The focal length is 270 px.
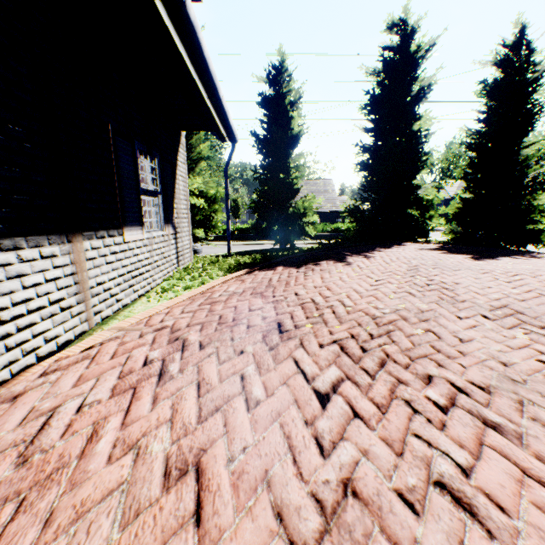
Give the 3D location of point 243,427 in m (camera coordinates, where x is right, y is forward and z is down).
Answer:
(-0.19, 1.77, 1.01)

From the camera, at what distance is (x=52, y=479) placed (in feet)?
4.78

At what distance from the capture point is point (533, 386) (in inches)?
82.7

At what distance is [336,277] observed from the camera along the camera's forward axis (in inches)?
210

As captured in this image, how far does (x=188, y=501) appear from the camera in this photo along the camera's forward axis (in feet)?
4.35

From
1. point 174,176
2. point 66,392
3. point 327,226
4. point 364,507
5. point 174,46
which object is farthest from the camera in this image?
point 327,226

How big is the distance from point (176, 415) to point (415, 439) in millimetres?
1551

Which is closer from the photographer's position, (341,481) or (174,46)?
(341,481)

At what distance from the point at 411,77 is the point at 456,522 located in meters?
16.3

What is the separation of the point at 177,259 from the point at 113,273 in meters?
2.76

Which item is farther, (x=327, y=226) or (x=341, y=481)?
(x=327, y=226)

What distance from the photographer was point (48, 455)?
1608 millimetres

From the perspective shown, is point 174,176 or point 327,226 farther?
point 327,226

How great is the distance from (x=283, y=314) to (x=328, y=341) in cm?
88

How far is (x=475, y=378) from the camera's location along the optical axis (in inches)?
87.0

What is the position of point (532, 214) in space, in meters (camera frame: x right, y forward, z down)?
(11.99, 12.55, -2.69)

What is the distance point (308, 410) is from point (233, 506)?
2.52 ft

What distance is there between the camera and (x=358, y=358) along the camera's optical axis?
8.41 feet

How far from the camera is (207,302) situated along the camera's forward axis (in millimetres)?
4195

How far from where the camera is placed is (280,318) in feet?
11.5

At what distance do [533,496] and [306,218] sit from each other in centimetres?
1332

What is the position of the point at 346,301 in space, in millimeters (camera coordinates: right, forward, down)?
(1093, 4043, 423)

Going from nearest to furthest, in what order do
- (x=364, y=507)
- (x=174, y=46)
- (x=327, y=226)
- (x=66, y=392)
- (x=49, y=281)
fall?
(x=364, y=507), (x=66, y=392), (x=49, y=281), (x=174, y=46), (x=327, y=226)
